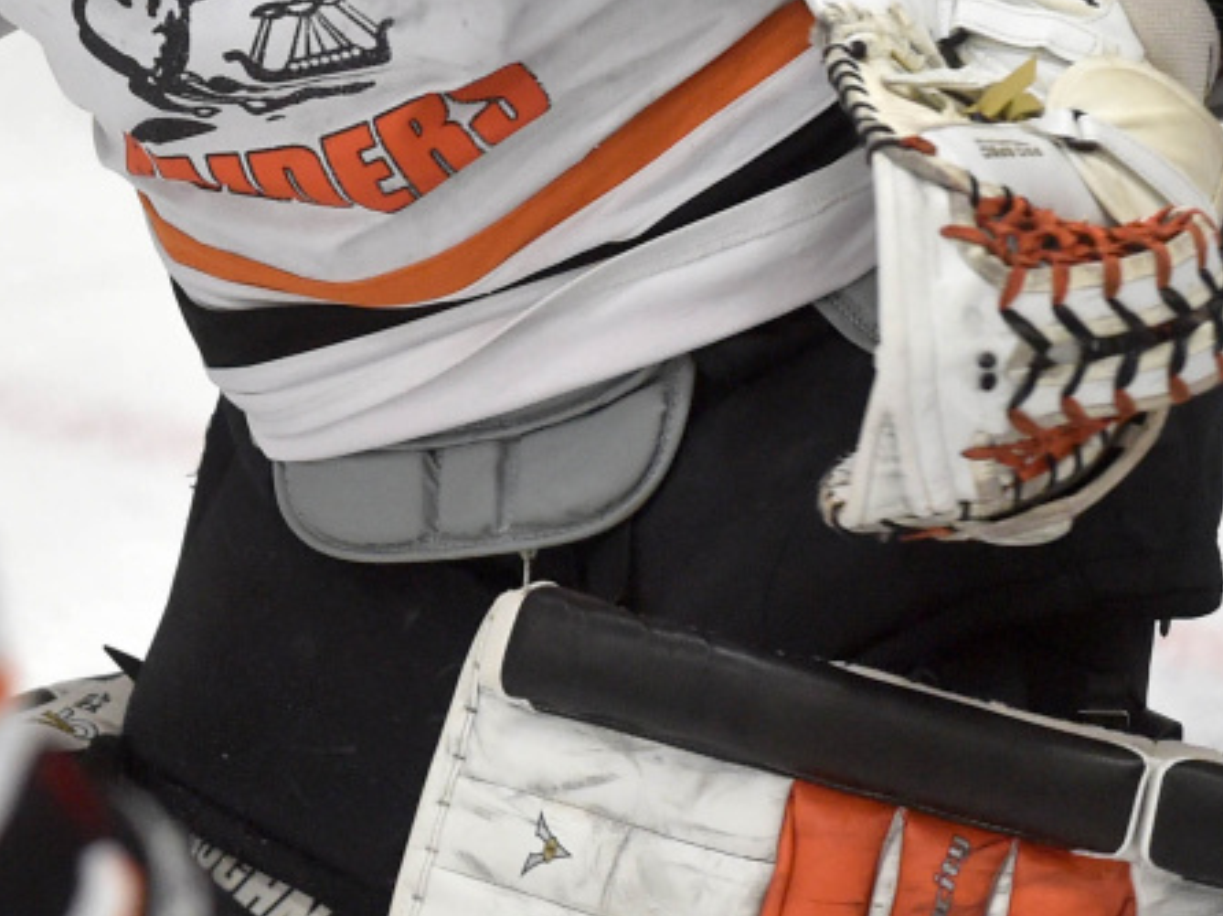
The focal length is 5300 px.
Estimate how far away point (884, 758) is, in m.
2.510
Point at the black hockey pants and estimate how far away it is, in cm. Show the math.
Location: (708, 549)
Edge pixels: (124, 747), (1218, 484)
Apparent size = sqrt((1218 - 124)**2 + (747 - 484)**2) = 1125 px
Real size ~ 57.3 cm
Depth = focal length * real size / apparent size = 5300 * 57.3 / 1125 = 269.9 cm
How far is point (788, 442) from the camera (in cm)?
265.9
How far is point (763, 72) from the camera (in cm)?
266.5
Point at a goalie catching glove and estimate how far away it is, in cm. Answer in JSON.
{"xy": [1024, 218], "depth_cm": 237.8}
